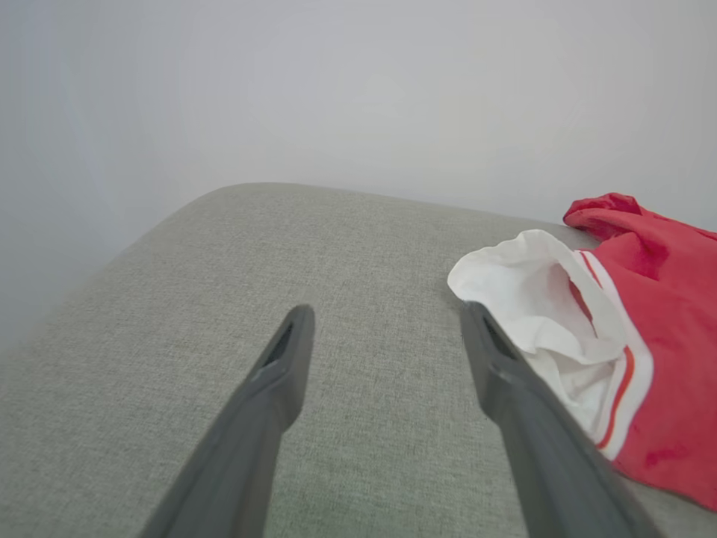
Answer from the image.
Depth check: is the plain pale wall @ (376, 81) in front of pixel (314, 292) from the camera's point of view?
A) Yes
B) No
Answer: B
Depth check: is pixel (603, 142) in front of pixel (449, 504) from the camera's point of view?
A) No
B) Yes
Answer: A
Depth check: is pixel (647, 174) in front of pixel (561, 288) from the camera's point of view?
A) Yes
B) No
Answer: B
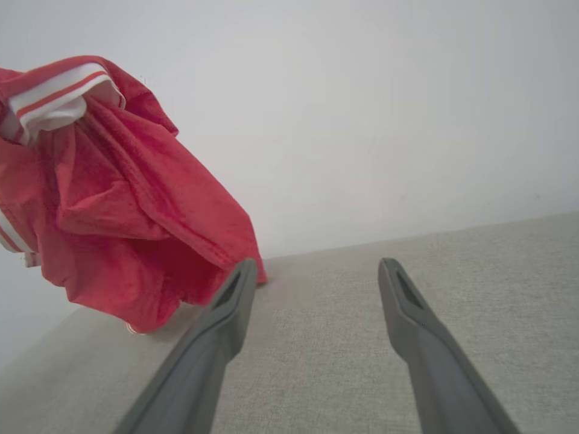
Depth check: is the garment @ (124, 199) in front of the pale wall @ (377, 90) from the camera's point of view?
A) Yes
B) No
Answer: A
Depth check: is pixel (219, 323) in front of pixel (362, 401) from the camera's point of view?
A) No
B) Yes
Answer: B
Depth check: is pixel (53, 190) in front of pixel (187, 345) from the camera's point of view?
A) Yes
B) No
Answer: B
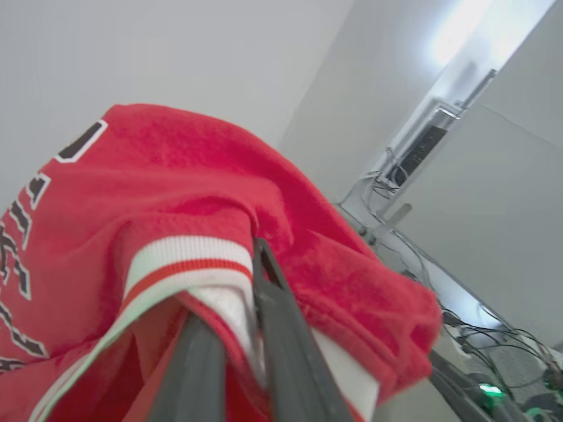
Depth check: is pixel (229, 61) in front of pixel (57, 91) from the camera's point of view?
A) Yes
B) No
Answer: B
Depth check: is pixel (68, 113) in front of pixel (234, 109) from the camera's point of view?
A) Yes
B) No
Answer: A
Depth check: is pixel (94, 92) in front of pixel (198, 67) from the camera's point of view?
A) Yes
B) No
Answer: A
